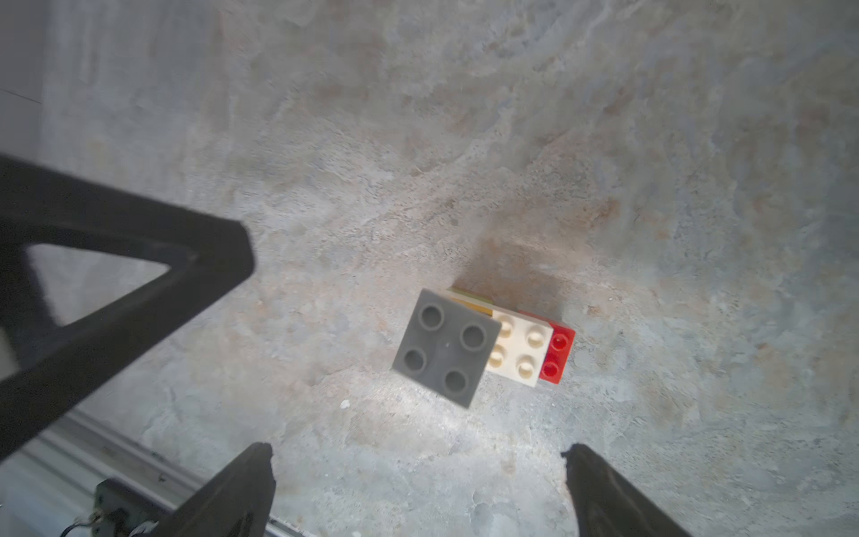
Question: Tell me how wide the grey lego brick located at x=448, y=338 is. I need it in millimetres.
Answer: 31 millimetres.

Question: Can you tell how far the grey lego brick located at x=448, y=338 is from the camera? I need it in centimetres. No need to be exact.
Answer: 11 centimetres.

